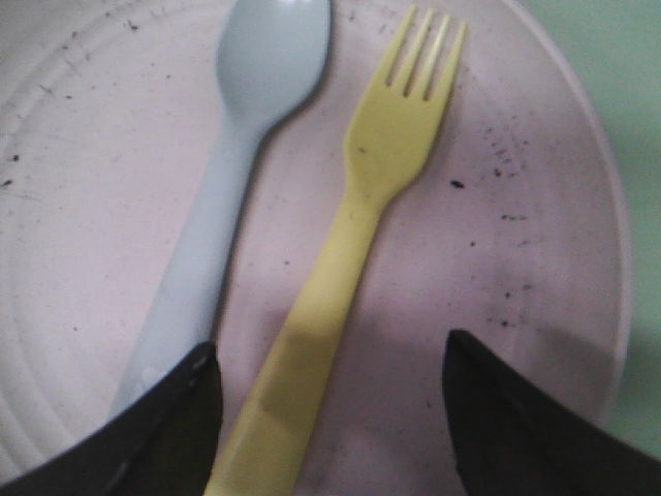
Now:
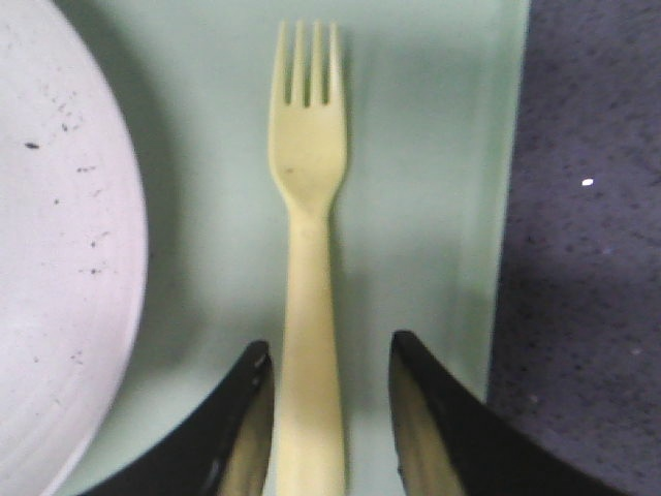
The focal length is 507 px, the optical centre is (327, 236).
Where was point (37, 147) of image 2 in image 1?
[462, 186]
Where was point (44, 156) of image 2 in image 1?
[468, 196]
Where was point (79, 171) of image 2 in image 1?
[504, 218]
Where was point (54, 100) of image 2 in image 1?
[493, 145]
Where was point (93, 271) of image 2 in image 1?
[504, 323]
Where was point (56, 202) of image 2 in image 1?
[472, 243]
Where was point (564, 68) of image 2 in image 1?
out of view
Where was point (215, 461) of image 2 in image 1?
on the gripper
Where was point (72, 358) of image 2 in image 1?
hidden
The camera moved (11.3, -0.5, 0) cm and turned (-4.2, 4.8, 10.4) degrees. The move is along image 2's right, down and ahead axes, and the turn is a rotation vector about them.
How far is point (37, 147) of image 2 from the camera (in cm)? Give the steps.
Match in image 1: (462, 186)
Lens distortion: small
Corrected for the turn = (462, 186) rotated by (4.2, -4.8, -10.4) degrees = (404, 130)
Parallax in x = 404 - 37 = 367 px
Pixels from centre = 404 - 327 = 77 px
Depth = (focal length * move right - pixels from centre * move ahead) / parallax = (507 * 11.3 - 77 * 0) / 367 = (5729.1 - 0) / 367 = 5729.1 / 367 = 15.6 cm
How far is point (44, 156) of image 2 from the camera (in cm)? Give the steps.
Match in image 1: (468, 196)
Lens distortion: small
Corrected for the turn = (468, 196) rotated by (4.2, -4.8, -10.4) degrees = (412, 139)
Parallax in x = 412 - 44 = 368 px
Pixels from centre = 412 - 327 = 85 px
Depth = (focal length * move right - pixels from centre * move ahead) / parallax = (507 * 11.3 - 85 * 0) / 368 = (5729.1 - 0) / 368 = 5729.1 / 368 = 15.6 cm
